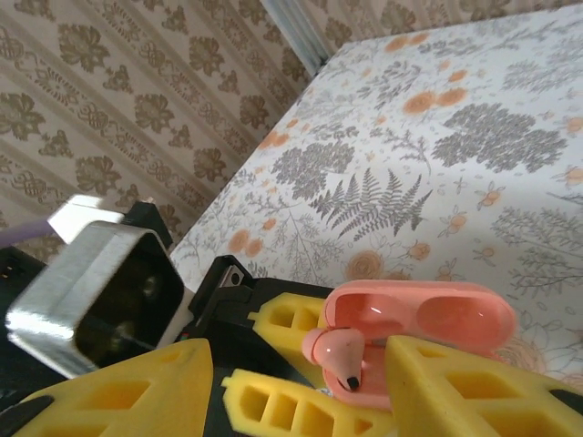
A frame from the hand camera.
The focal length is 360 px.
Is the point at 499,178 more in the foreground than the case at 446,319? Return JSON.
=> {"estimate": false}
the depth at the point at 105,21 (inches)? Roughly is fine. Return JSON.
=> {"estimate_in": 21}
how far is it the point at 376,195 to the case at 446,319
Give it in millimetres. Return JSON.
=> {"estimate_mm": 299}
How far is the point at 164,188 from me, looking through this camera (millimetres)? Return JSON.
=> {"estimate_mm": 658}
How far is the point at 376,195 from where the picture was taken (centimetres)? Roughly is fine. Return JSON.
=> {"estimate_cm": 40}
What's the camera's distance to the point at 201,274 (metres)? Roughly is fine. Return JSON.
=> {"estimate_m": 0.52}
